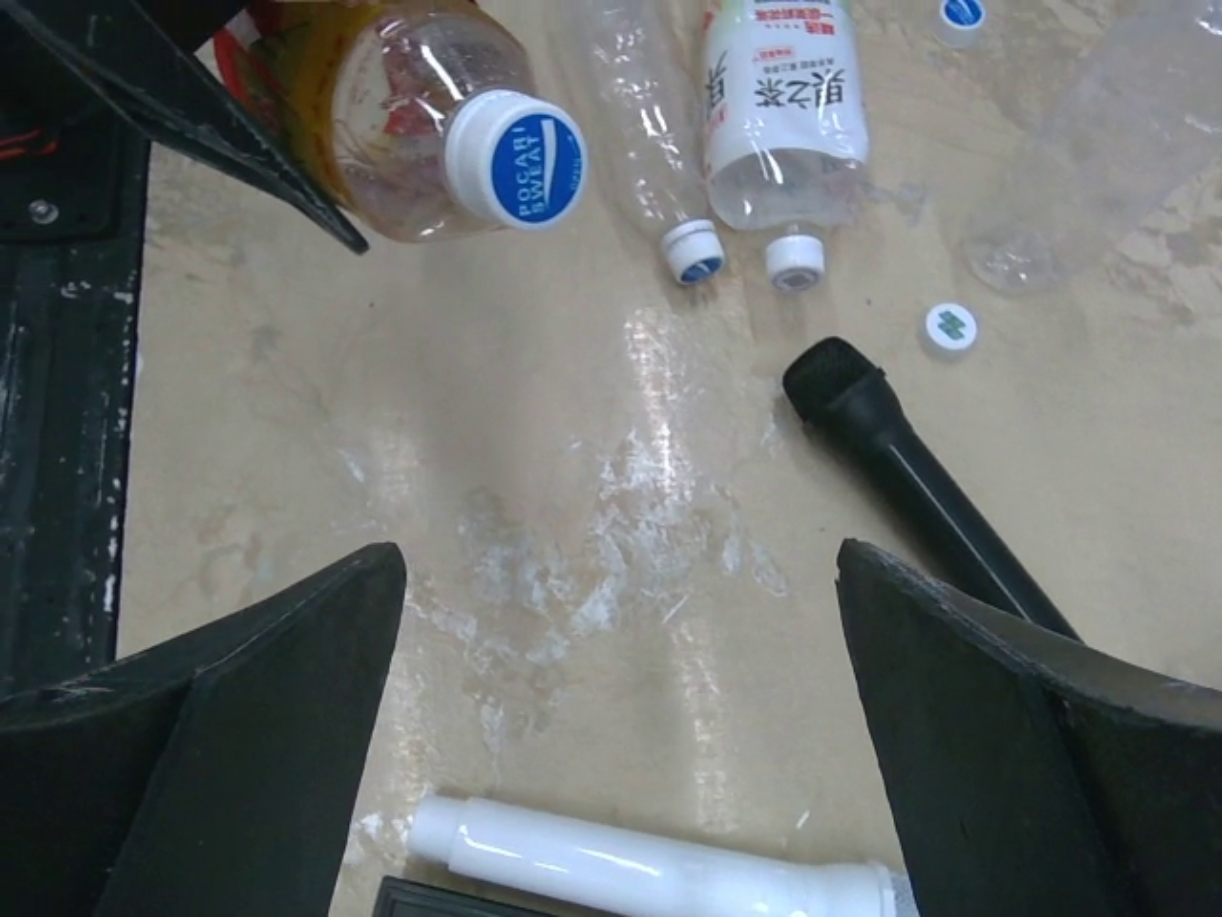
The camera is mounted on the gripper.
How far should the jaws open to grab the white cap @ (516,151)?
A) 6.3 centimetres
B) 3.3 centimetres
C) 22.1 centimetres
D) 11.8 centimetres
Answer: B) 3.3 centimetres
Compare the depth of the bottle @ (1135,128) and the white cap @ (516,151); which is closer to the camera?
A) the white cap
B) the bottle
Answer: A) the white cap
